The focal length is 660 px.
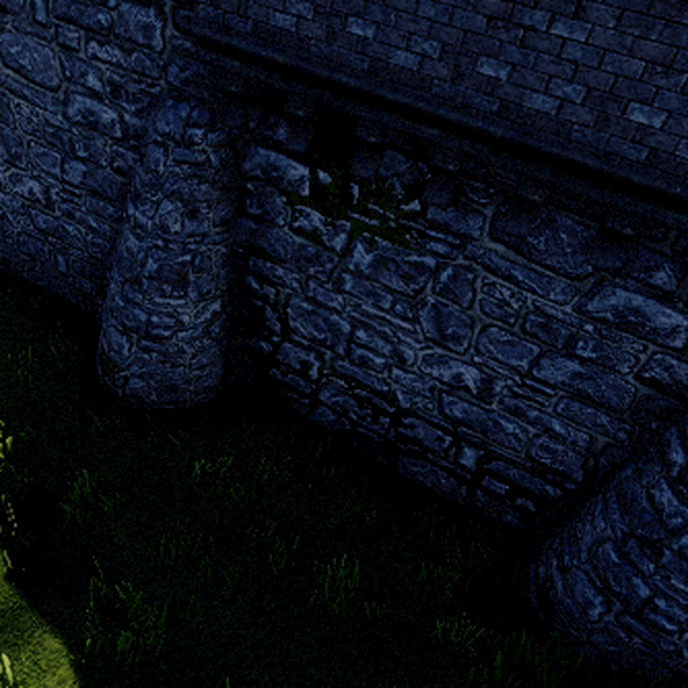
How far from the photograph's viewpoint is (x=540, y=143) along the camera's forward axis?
274 inches

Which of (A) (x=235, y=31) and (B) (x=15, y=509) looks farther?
(B) (x=15, y=509)

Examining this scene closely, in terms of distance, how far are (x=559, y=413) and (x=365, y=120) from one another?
486 centimetres

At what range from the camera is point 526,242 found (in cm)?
829

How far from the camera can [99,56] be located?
9.22 metres

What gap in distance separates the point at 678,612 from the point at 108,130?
33.3ft

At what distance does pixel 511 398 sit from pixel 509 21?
5.26 meters

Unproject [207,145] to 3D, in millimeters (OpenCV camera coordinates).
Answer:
(-1972, -2849, 8975)

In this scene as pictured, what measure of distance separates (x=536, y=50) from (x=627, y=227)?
215 cm

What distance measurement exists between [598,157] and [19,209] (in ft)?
34.1

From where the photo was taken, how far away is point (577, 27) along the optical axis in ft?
20.4

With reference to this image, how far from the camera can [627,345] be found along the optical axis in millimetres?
8590

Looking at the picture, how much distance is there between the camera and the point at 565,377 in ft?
30.4

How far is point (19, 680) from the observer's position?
22.9 feet

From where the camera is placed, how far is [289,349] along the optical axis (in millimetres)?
11221

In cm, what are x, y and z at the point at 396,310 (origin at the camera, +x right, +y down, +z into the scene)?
(72, -54, 976)

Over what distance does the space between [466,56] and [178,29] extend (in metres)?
4.13

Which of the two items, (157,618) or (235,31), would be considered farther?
(157,618)

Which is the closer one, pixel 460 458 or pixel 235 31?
pixel 235 31

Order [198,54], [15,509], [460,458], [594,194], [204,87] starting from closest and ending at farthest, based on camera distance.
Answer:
1. [594,194]
2. [198,54]
3. [204,87]
4. [15,509]
5. [460,458]

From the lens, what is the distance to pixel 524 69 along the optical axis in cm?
662

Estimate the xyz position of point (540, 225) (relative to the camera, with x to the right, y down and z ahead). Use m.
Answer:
(2.31, -1.46, 8.09)

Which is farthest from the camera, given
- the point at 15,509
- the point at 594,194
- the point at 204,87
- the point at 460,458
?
the point at 460,458
